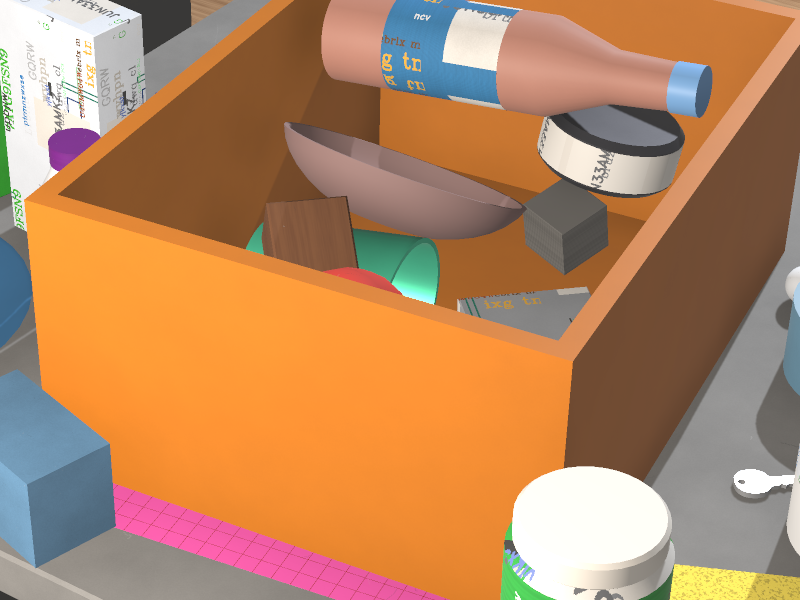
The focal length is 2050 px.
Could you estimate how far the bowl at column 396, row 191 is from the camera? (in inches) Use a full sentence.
The camera sees the bowl at column 396, row 191 at a depth of 44.6 inches.
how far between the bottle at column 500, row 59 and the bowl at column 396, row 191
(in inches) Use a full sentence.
The distance from the bottle at column 500, row 59 to the bowl at column 396, row 191 is 4.4 inches.
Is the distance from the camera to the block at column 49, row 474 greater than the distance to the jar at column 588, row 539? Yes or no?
Yes
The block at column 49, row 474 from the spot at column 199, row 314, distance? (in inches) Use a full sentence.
Between the block at column 49, row 474 and the spot at column 199, row 314, the distance is 4.4 inches.
